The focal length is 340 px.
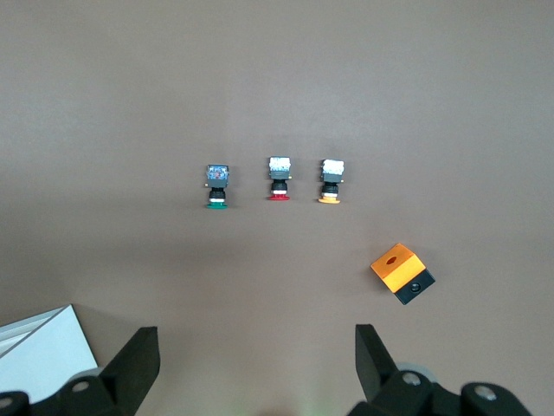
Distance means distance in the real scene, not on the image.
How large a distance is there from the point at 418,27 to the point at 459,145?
0.22m

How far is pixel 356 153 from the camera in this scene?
61.5 centimetres

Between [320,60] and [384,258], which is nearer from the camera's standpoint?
[320,60]

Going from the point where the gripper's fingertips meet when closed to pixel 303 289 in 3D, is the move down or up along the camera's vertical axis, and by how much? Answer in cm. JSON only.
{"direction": "down", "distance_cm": 9.7}

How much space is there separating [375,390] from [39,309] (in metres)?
0.75

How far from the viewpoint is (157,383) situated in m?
0.69

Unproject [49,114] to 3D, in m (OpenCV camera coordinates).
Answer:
(-0.409, -0.168, 0.591)

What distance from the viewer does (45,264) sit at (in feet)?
2.10

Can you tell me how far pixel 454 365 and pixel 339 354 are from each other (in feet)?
0.80

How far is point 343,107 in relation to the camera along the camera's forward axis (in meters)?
0.60

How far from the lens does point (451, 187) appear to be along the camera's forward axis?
0.63 m

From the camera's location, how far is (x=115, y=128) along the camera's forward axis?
598mm

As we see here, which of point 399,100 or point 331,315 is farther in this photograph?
point 331,315

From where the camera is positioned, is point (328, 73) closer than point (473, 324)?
Yes

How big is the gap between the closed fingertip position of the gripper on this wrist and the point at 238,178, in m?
0.47

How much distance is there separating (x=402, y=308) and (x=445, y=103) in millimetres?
401

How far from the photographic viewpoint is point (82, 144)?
0.60m

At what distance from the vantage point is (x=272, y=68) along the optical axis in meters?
0.58

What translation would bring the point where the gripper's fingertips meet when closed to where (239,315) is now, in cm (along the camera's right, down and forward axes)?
(-6.8, 15.0, 50.2)

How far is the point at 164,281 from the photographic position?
2.132ft

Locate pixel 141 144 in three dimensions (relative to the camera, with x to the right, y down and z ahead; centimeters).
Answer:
(-24.8, -11.8, 60.4)

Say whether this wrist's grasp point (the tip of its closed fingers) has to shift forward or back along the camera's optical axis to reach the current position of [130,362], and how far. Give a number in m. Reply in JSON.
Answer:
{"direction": "back", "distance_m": 0.043}

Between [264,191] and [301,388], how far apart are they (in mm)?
423

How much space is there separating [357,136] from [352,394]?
20.98 inches

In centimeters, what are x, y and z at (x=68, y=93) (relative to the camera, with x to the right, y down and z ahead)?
(-37.1, -20.5, 58.6)
